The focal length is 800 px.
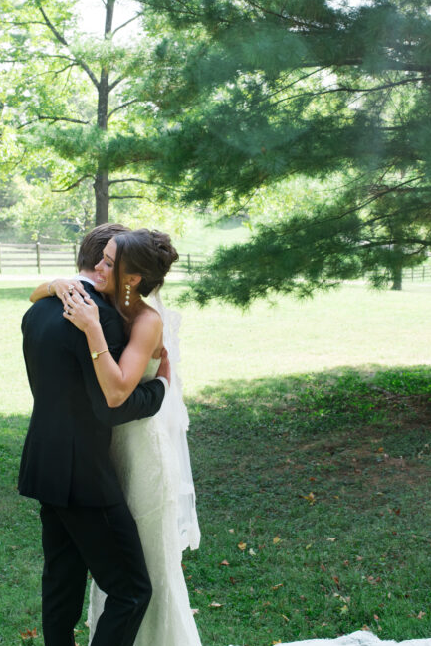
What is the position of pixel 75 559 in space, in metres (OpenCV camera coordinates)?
(-0.55, 0.92, 3.18)

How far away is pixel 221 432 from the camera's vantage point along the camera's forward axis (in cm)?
906

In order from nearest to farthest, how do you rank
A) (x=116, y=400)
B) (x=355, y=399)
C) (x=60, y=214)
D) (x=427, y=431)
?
(x=116, y=400), (x=427, y=431), (x=355, y=399), (x=60, y=214)

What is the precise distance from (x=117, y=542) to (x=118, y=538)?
0.02 meters

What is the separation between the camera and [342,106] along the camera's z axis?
733cm

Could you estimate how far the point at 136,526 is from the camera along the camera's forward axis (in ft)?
10.3

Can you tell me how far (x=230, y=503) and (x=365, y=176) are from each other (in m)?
3.11

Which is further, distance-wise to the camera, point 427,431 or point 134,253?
point 427,431

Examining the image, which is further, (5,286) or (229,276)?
(5,286)

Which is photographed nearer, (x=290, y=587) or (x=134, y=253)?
(x=134, y=253)

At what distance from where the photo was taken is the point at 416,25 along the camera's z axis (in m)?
5.94

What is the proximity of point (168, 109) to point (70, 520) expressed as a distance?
5528 millimetres

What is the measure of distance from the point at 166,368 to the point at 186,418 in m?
0.52

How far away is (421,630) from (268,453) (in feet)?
12.7

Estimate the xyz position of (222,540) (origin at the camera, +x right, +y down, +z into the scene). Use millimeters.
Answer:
(47, 1568, 5962)

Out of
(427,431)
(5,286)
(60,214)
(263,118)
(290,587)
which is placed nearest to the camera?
(290,587)

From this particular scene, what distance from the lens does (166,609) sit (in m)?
3.27

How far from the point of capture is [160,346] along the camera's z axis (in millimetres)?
3130

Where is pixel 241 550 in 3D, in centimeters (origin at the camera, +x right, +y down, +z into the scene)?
(18, 158, 576)

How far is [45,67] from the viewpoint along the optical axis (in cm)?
2033

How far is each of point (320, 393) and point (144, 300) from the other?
24.5ft

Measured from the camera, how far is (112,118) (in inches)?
856

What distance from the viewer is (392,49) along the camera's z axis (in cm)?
629
